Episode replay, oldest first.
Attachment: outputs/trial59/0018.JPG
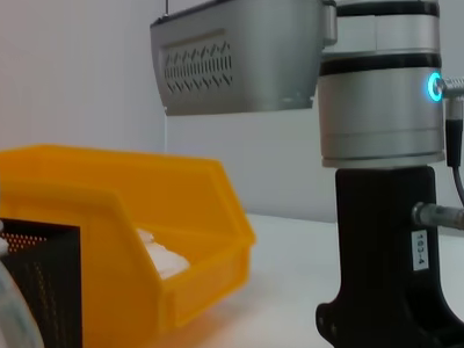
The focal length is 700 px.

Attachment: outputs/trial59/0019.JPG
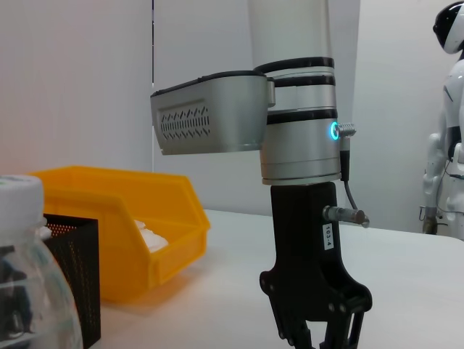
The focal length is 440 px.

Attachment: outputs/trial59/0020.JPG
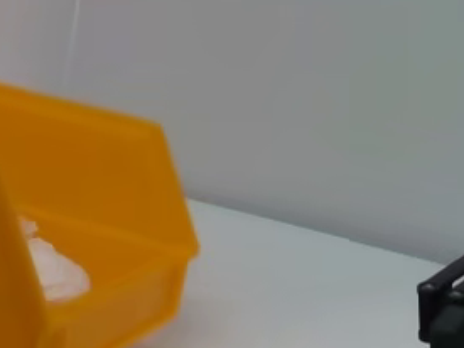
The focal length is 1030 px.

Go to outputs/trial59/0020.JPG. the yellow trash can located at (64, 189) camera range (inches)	22
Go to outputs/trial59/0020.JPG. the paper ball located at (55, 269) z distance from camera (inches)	20
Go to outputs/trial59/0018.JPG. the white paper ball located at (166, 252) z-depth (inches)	21
